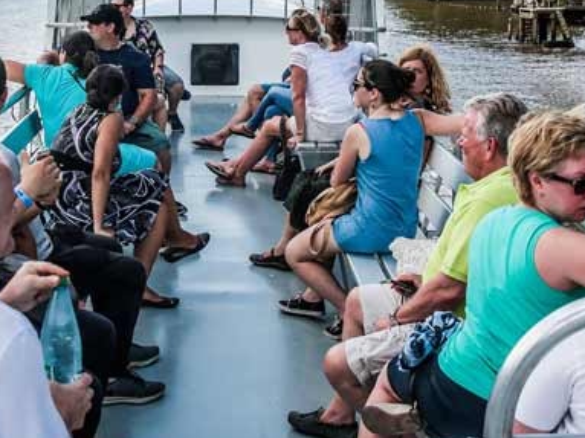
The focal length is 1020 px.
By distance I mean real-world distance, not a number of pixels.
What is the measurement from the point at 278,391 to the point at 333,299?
1.95ft

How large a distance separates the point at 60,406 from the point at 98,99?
2.11 m

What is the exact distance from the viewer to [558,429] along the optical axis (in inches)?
84.6

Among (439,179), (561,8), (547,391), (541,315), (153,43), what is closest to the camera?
(547,391)

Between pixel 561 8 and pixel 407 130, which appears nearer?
pixel 407 130

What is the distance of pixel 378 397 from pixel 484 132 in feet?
3.11

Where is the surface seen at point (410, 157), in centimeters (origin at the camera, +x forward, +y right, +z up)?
(448, 52, 27)

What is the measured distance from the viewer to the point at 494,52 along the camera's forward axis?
1586 inches

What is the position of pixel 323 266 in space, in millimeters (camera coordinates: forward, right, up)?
(4860, 144, -218)

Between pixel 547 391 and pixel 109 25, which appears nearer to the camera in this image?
pixel 547 391

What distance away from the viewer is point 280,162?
807cm

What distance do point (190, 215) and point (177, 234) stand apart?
1110 mm

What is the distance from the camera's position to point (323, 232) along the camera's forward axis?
4717 mm

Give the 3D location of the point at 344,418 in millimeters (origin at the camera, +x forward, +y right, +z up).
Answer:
(3908, 194, -741)

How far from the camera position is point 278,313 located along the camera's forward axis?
17.3ft

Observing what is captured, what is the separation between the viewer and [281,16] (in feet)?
38.9

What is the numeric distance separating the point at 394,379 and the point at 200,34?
9.16m

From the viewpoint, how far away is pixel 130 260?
392 centimetres

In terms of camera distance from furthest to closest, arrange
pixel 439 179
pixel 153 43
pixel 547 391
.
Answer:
pixel 153 43 → pixel 439 179 → pixel 547 391

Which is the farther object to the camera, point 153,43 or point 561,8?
point 561,8

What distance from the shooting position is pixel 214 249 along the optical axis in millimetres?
6318

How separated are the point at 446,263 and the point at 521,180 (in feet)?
2.05

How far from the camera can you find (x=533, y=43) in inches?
1706
